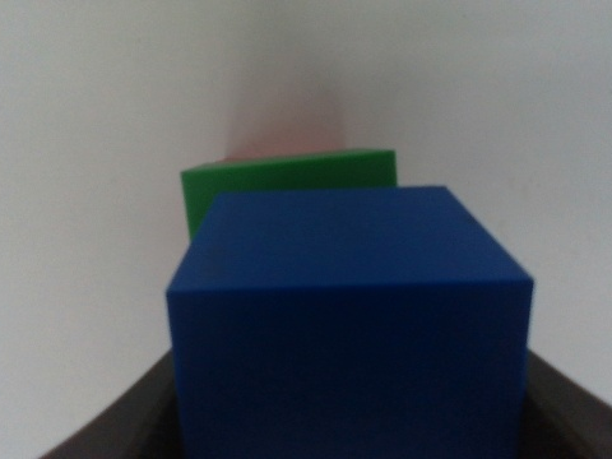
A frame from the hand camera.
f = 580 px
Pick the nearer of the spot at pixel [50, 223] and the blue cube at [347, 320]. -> blue cube at [347, 320]
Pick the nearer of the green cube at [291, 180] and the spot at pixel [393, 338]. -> spot at pixel [393, 338]
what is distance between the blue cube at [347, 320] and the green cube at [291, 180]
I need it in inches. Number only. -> 2.6
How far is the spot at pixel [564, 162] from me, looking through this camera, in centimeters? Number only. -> 23.0
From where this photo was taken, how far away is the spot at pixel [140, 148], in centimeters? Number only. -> 23.0
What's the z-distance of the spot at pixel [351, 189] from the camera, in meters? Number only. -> 0.138
